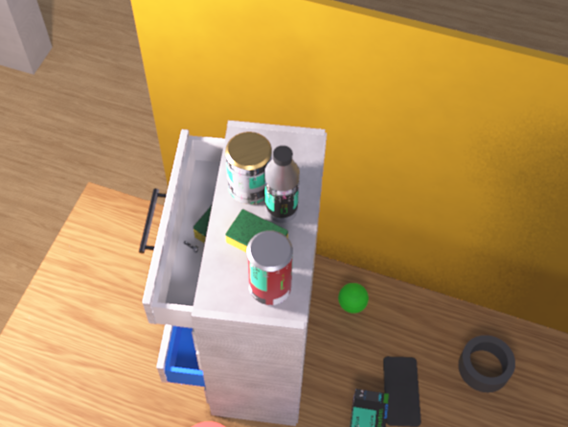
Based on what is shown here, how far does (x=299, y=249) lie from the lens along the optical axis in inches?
50.92

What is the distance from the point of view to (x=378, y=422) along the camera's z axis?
5.157 feet

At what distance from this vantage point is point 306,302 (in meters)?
1.246

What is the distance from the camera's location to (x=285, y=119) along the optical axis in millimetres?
2068

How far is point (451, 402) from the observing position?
167.0 cm

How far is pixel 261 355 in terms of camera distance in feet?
4.379

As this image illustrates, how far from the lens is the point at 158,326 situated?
5.724ft

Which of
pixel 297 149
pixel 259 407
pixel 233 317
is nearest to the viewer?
pixel 233 317

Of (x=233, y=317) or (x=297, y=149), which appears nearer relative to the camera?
(x=233, y=317)

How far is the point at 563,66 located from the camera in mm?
1617

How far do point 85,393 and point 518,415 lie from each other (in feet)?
2.898

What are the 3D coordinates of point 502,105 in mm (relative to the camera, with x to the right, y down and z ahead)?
(474, -235, 1763)

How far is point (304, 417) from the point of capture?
5.406 ft

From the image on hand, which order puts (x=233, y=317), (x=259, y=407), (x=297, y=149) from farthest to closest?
1. (x=259, y=407)
2. (x=297, y=149)
3. (x=233, y=317)

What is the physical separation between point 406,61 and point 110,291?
82.4 cm

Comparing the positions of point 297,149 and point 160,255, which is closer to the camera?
point 160,255

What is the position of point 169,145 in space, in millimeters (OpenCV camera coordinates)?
(-340, -201, 2365)

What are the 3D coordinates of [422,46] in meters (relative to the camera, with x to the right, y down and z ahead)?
(0.292, -0.351, 1.697)

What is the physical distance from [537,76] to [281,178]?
28.43 inches

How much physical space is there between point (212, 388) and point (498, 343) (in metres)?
0.605

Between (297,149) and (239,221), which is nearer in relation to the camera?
(239,221)

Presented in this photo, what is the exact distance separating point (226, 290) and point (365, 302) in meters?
0.548

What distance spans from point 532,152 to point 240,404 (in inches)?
34.40
